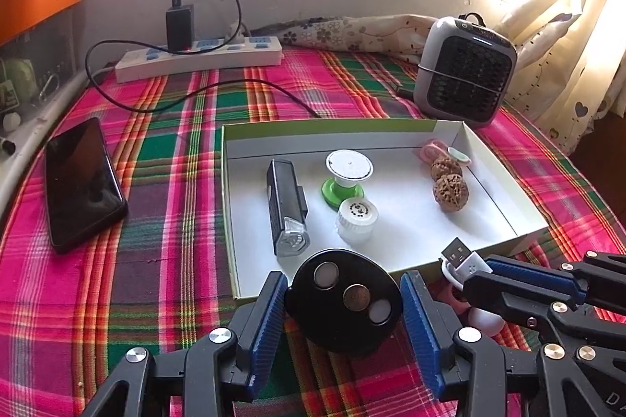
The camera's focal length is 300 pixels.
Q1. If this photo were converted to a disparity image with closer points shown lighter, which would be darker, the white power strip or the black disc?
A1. The white power strip

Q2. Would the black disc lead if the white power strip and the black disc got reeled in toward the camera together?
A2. Yes

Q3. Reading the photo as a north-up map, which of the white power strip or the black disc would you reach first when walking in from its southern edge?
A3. The black disc

